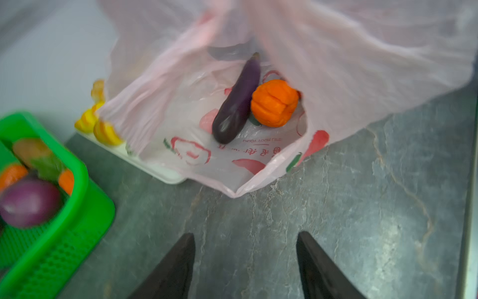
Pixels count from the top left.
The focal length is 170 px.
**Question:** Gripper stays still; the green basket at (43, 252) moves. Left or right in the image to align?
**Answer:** right

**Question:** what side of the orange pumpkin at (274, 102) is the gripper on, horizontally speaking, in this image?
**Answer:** left

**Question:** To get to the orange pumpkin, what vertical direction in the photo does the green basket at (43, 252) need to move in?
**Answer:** up

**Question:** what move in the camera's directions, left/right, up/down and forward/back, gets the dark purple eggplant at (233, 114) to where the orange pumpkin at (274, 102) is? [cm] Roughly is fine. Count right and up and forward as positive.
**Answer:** (+6, +1, -3)

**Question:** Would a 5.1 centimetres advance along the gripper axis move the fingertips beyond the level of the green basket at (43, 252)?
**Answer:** No

